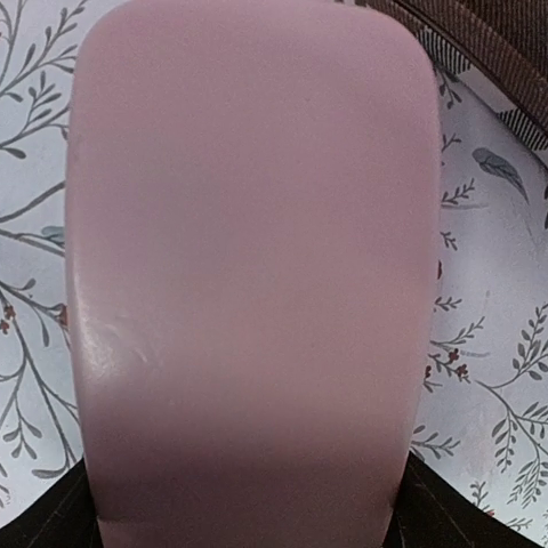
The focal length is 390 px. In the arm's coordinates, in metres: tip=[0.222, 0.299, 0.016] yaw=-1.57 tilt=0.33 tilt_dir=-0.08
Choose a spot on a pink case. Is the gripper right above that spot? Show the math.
Pink case: pixel (252, 199)
Where the gripper would land: (245, 470)
Error right in the picture ≈ 0.002 m
Error up in the picture ≈ 0.067 m
Picture right, in the arm's axes = (cos(yaw), sin(yaw)) = (cos(-1.57), sin(-1.57)) = (0.001, -1.000)
Picture up, in the arm's axes = (-sin(yaw), cos(yaw)) = (1.000, 0.001)
Move = error right * picture right + error up * picture up = 0.002 * (0.001, -1.000) + 0.067 * (1.000, 0.001) = (0.067, -0.002) m
New position = tip + move = (0.222, 0.299) + (0.067, -0.002) = (0.289, 0.297) m
Distance to move = sqrt(0.067^2 + (-0.002)^2) = 0.067 m
Lined up (within 0.02 m)? 0.067 >= 0.02, so no
